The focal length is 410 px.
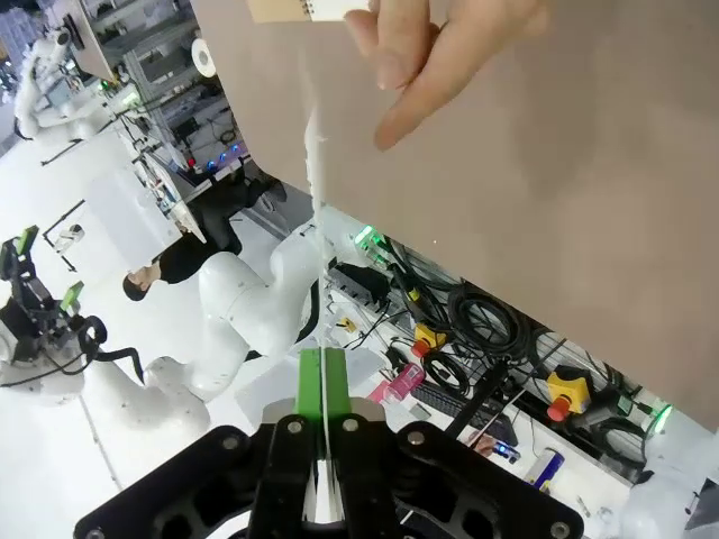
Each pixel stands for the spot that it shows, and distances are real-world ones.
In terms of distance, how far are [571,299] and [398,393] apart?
32.60 inches

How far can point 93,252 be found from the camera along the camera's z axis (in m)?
2.71

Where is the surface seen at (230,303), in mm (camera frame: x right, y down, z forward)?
(-252, 47, 768)

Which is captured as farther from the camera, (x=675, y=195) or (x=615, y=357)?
(x=615, y=357)

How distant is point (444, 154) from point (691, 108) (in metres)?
0.27

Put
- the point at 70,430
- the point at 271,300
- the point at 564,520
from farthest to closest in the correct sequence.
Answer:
the point at 70,430 → the point at 271,300 → the point at 564,520

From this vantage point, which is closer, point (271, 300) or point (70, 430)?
point (271, 300)

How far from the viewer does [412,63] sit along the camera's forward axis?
0.504ft

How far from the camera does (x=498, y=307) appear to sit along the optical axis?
2.546ft

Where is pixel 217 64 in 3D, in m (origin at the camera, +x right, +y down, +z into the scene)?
(-0.266, -0.400, 0.656)

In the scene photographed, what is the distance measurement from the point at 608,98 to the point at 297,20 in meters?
0.37

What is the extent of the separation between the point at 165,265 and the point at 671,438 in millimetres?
3093

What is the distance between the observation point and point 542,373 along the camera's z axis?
0.79 metres

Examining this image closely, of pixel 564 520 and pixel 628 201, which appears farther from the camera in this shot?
pixel 628 201

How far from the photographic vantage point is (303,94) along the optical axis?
0.54 meters

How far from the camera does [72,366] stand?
439 millimetres

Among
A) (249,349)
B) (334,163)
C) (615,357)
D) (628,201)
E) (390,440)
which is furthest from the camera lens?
(249,349)

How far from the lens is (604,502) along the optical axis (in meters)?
0.82

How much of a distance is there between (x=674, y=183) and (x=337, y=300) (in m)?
1.12

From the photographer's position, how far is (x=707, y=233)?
9.39 inches

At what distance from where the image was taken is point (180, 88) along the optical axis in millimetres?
1974

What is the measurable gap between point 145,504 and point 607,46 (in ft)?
1.11

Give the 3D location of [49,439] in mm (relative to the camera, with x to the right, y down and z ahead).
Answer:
(-2427, 1252, 2350)
